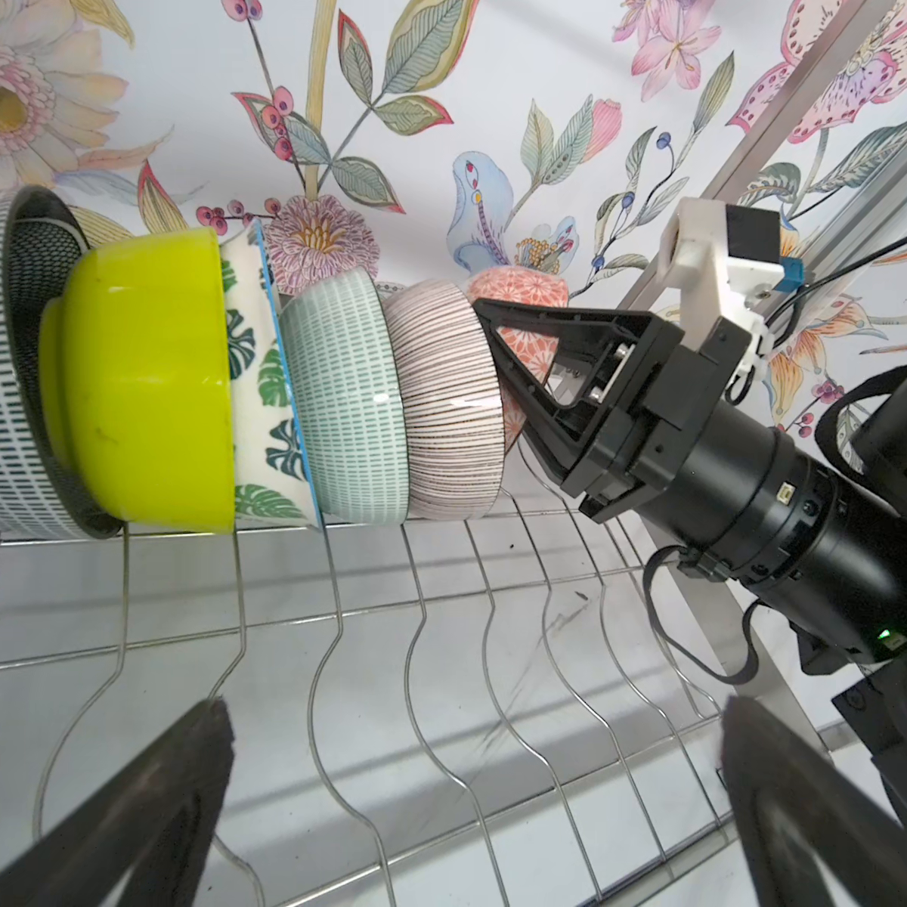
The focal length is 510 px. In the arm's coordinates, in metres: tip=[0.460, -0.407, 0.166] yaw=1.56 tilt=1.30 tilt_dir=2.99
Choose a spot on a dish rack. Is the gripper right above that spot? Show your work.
Dish rack: at (478, 741)
Going straight down, the gripper lands at: (293, 873)
Offset right in the image ~ 0.075 m
Offset up in the image ~ 0.051 m
Image right, in the arm's axes = (cos(yaw), sin(yaw)) = (cos(1.56), sin(1.56)) = (0.011, 1.000)
Image up, in the arm's axes = (-sin(yaw), cos(yaw)) = (-1.000, 0.011)
Move = offset right * image right + offset up * image up = 0.075 * (0.011, 1.000) + 0.051 * (-1.000, 0.011) = (-0.050, 0.076) m
New position = tip + move = (0.460, -0.407) + (-0.050, 0.076) = (0.410, -0.331) m
Distance to move = sqrt((-0.050)**2 + 0.076**2) = 0.091 m
Lined up (within 0.02 m)? 0.091 >= 0.02, so no
